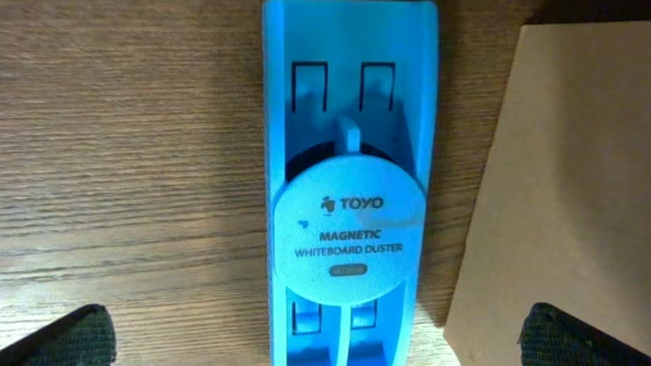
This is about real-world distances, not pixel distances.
<question>Any idea how far the spot at pixel x=498, y=266 is from the spot at pixel x=186, y=243? Tell me briefly.</question>
<answer>My estimate is 4.6 inches.</answer>
<question>Determine whether the spot at pixel x=498, y=266 is positioned farther from the camera than the spot at pixel x=647, y=82. Answer yes or no.</question>
<answer>Yes.</answer>
<question>Between the spot at pixel x=135, y=141 and the spot at pixel x=393, y=347, how much farther out is the latter? Tell me briefly.</question>
<answer>0.9 inches, approximately.</answer>
<question>Camera-wise, the spot at pixel x=281, y=0 or the spot at pixel x=186, y=243, which is closer? Tell me briefly.</question>
<answer>The spot at pixel x=281, y=0 is closer to the camera.</answer>
<question>What's the distance from my viewpoint to the spot at pixel x=118, y=103? Tell me briefly.</question>
<answer>5.5 inches or so.</answer>
